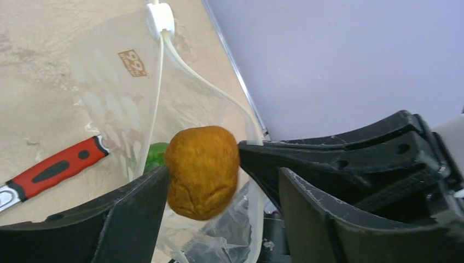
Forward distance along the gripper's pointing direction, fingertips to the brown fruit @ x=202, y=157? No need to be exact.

7 millimetres

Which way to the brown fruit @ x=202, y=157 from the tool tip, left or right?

left

